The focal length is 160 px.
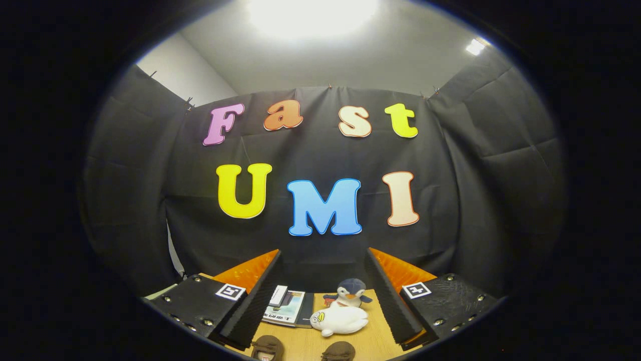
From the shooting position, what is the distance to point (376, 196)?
2.527ft

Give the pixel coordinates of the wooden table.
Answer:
(301, 343)

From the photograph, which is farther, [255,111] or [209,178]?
[255,111]

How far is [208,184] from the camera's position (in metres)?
0.793

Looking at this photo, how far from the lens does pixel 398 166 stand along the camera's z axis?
2.623ft

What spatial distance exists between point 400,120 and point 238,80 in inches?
105.09

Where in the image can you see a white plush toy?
[339,320]

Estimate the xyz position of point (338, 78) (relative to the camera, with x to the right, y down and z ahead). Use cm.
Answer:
(18.6, -177.8, 186.1)

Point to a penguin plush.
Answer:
(350, 293)

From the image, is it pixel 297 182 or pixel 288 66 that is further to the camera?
pixel 288 66

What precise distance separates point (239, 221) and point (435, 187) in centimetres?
105.2

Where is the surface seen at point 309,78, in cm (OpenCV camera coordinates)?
(-23.4, -180.9, 190.5)

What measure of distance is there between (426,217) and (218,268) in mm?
1200

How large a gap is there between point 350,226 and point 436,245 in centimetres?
49.8

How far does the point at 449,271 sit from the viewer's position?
0.596m

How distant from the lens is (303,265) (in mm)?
708

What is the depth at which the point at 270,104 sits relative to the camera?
2.996 feet

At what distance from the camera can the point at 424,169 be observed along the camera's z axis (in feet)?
2.539

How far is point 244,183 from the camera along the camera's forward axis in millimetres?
792

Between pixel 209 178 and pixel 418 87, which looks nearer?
pixel 209 178
